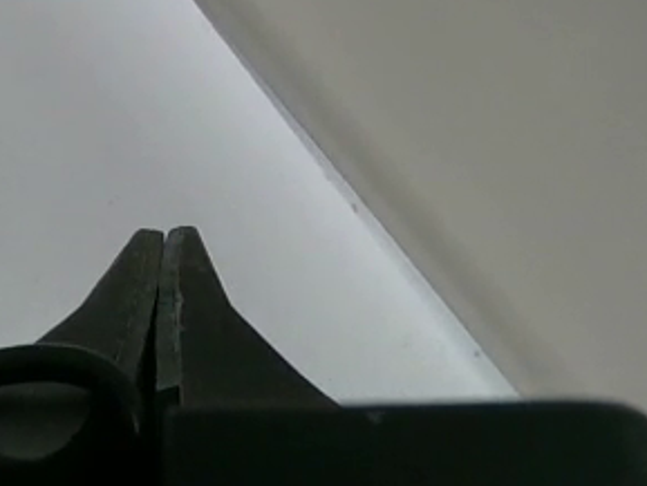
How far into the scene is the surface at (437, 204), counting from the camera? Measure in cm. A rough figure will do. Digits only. 59
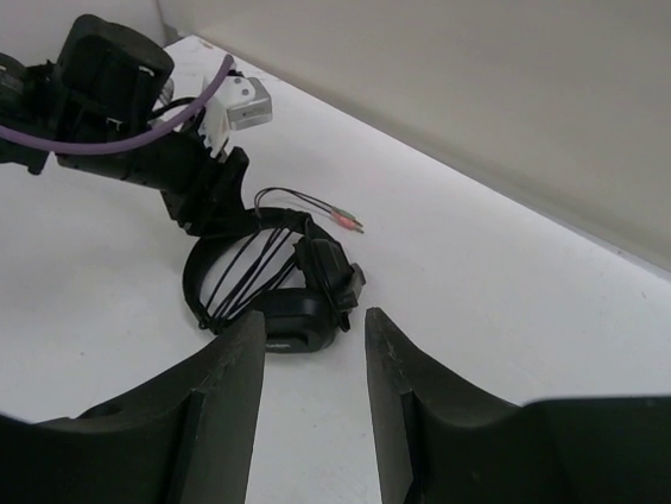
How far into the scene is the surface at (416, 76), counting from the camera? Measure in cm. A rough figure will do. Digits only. 60
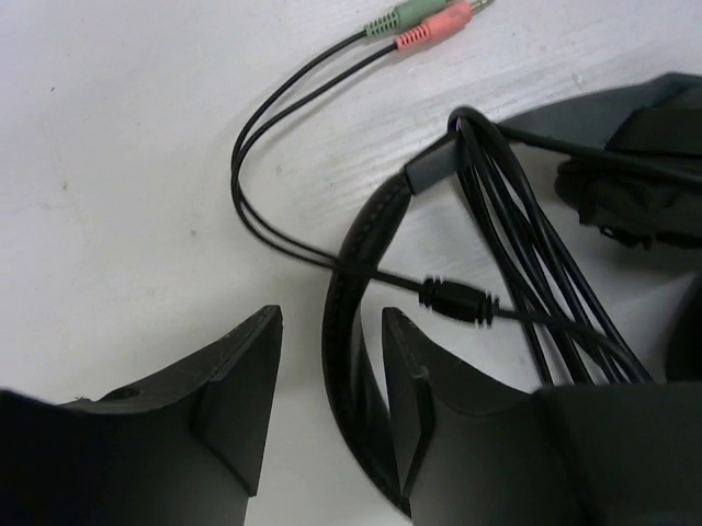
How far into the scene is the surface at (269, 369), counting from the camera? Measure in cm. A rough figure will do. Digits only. 13
